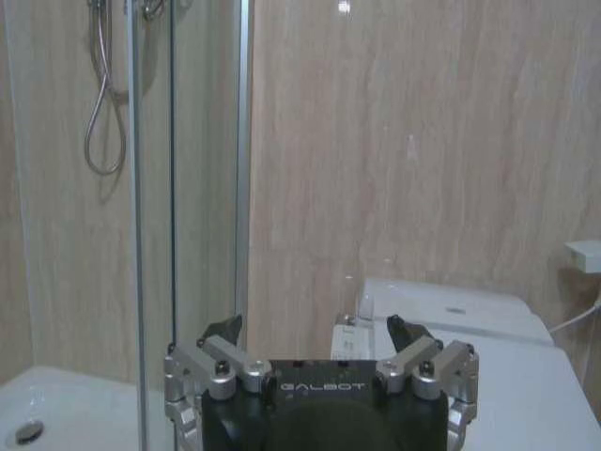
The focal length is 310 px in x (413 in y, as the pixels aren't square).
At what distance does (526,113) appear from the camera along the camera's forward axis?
0.81 m

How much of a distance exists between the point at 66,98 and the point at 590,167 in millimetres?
1605

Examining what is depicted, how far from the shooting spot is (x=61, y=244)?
110.2 cm

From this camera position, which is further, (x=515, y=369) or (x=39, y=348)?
(x=39, y=348)

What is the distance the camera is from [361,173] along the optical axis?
0.91 meters

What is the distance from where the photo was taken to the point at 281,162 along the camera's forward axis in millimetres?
944

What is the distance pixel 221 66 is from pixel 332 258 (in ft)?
1.71

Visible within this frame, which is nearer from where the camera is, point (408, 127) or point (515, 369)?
point (515, 369)

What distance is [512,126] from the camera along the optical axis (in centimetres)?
82.5

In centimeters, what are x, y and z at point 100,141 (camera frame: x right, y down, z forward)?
(-67.7, -22.7, 103.0)

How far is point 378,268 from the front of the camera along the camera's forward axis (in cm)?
91.8

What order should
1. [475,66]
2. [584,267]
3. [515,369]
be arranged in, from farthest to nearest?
[475,66] → [584,267] → [515,369]

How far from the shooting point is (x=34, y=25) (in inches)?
40.36

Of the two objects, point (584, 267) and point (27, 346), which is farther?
point (27, 346)

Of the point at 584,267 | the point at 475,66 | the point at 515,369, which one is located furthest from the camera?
the point at 475,66

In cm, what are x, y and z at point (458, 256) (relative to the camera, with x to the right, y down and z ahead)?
(46.6, 5.8, 87.9)

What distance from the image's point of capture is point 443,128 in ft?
2.82

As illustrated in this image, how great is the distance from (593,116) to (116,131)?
1412 millimetres

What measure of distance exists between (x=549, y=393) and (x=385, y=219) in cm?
48.3

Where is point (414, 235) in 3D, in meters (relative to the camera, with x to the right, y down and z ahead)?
(0.341, 0.011, 0.896)

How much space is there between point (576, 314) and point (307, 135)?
2.771ft

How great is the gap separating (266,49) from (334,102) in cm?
24.4

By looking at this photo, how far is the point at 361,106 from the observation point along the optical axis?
89.3cm
